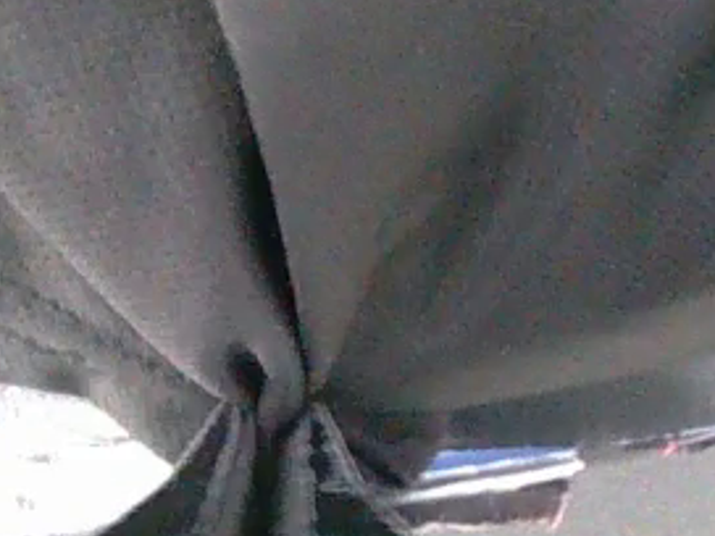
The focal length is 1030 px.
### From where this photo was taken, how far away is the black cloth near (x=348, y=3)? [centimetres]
Looks like 10.5 cm.

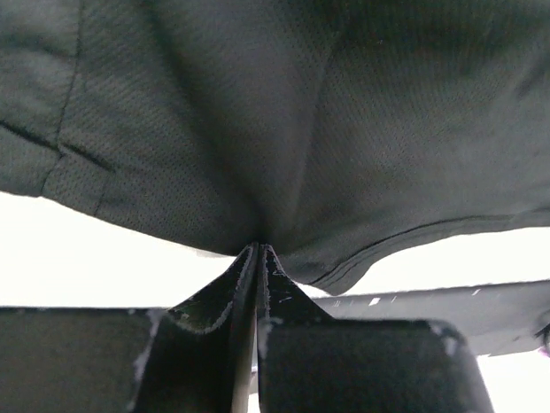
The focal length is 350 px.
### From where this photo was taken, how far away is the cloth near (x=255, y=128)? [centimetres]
Looks like 10.6 cm.

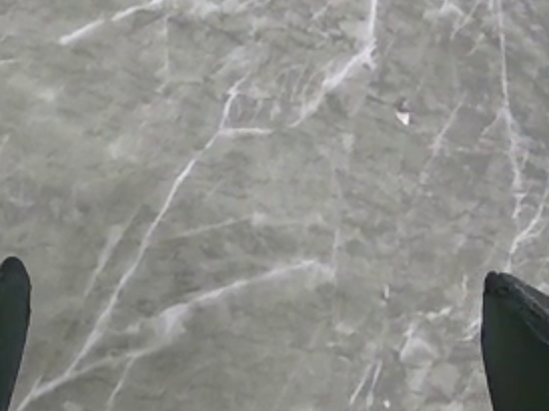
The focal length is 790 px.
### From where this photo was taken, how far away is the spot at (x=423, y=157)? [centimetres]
Looks like 44.6 cm.

